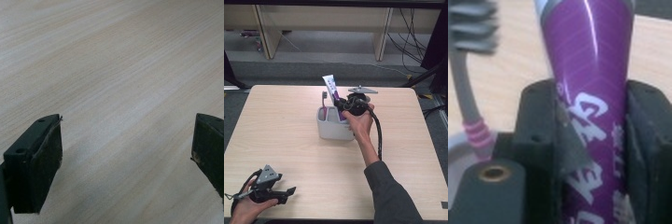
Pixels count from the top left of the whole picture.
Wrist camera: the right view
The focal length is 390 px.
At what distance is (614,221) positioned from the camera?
83mm

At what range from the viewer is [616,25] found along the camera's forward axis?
91 millimetres

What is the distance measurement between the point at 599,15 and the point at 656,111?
0.026 m

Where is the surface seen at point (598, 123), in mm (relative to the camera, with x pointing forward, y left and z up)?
(87, -8, -2)

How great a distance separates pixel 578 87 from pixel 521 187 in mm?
31

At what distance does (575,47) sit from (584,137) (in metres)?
0.021

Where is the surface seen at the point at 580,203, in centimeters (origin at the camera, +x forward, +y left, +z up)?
(8.3, -0.4, -1.9)

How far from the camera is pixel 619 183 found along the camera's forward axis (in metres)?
0.085

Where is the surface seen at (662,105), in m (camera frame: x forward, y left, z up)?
(0.088, -0.023, 0.002)

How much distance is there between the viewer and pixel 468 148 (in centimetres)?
15.7

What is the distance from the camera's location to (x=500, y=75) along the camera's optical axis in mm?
361

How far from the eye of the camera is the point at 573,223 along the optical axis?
83 mm

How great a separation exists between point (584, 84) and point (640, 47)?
27.0 cm

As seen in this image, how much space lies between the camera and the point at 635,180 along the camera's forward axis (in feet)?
0.276

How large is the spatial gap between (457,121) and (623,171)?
264mm

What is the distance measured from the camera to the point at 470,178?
0.224 feet

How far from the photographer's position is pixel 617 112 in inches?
3.50
